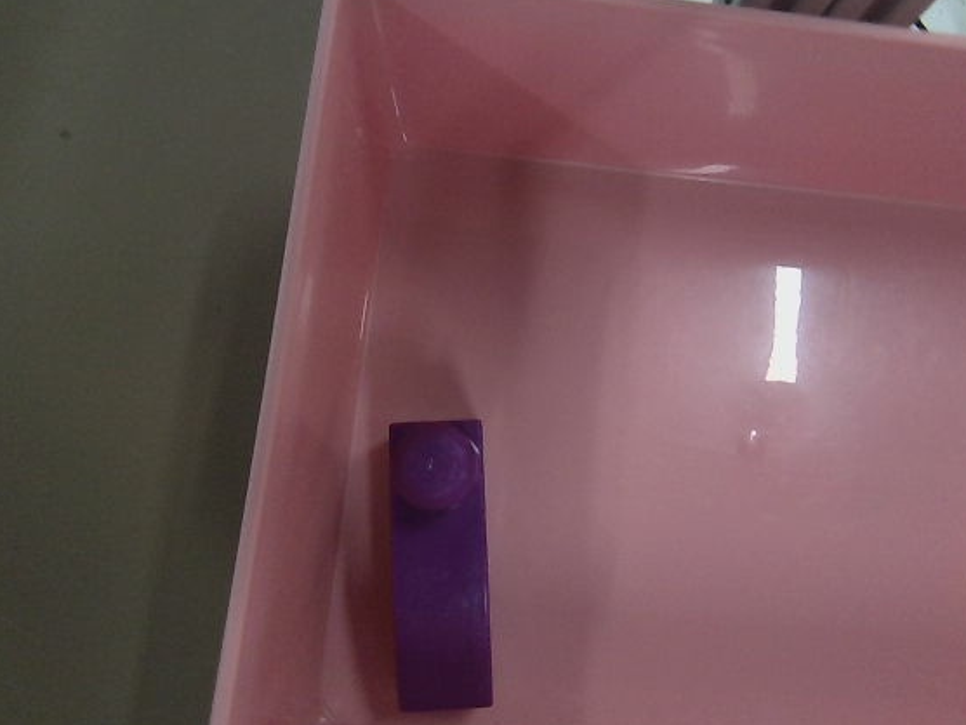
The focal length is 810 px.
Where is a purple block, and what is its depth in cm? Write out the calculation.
Pixel: (438, 510)
Edge pixels: (434, 423), (445, 707)
Span in pixels = √((445 − 434)² + (707 − 423)²) = 284 px
Real span ≈ 9.3 cm
Depth = focal length × real span ÷ span in pixels = 810 × 9.3 ÷ 284 = 26.5 cm
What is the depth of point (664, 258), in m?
0.318
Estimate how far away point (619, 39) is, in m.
0.247
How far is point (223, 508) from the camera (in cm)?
29.3
